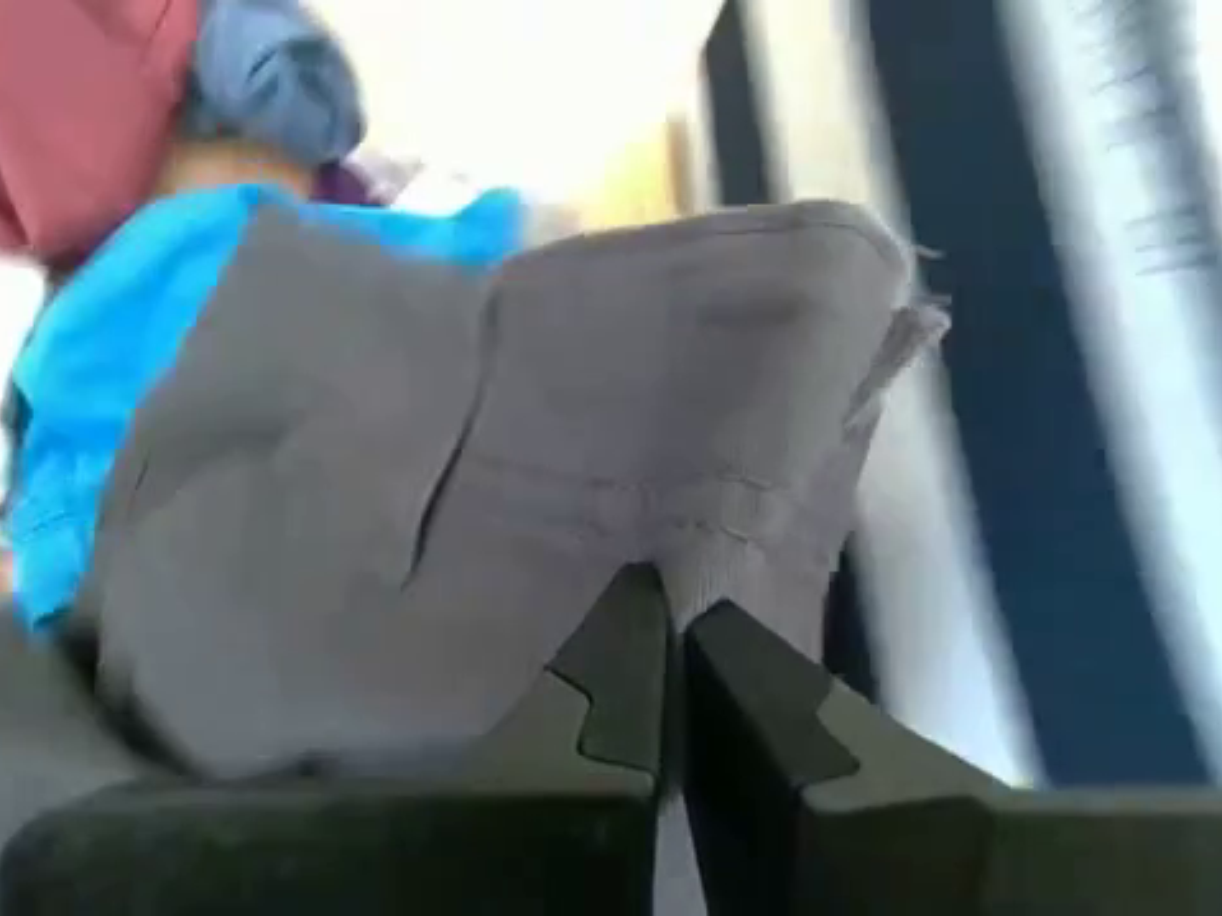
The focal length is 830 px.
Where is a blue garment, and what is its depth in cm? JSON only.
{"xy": [274, 85], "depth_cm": 32.4}
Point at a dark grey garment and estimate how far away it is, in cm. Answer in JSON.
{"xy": [427, 442], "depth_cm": 14.4}
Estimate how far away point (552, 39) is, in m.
0.422
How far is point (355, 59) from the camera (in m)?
0.385
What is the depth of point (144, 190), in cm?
32.5
